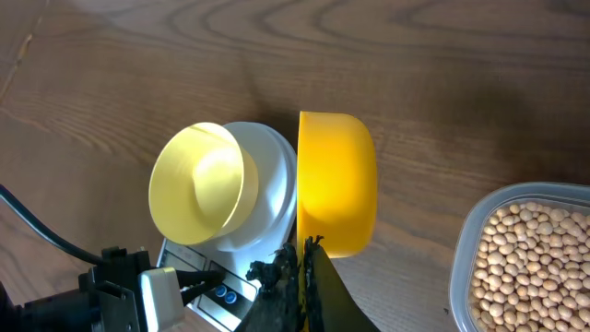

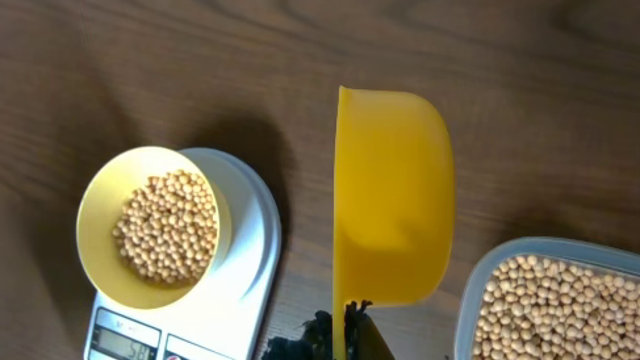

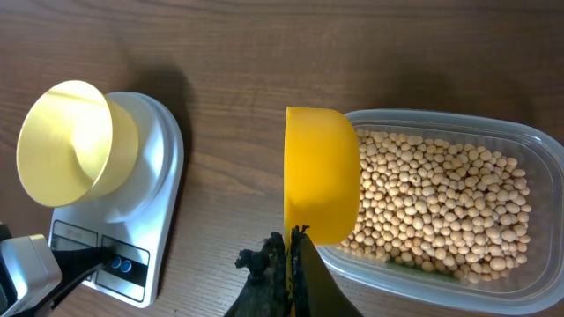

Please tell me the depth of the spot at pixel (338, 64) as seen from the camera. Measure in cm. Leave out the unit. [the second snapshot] 38.0
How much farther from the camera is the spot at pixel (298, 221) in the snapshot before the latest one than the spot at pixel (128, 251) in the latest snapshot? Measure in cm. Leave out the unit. 7.1
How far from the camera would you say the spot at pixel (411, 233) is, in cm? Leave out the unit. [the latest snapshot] 19.7
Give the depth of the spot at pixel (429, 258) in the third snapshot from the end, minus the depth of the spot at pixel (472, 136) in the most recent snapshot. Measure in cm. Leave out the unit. 6.4
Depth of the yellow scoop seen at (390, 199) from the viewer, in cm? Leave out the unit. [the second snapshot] 9.6
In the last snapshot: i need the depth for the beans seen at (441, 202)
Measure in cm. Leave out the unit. 19.5
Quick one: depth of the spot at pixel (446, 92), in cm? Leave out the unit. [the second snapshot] 35.5
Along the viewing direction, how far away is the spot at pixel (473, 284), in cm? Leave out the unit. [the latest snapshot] 18.2
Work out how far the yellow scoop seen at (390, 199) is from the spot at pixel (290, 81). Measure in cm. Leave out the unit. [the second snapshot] 30.9
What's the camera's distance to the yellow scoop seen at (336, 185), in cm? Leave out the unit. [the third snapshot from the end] 10.8
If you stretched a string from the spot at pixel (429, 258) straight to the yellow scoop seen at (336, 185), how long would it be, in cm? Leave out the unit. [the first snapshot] 19.7
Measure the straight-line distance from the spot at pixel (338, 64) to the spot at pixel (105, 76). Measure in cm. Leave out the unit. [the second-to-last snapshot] 23.7
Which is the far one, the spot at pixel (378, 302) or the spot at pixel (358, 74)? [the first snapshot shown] spot at pixel (358, 74)
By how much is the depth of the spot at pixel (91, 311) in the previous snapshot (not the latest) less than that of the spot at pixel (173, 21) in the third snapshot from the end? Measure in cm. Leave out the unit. 10.3
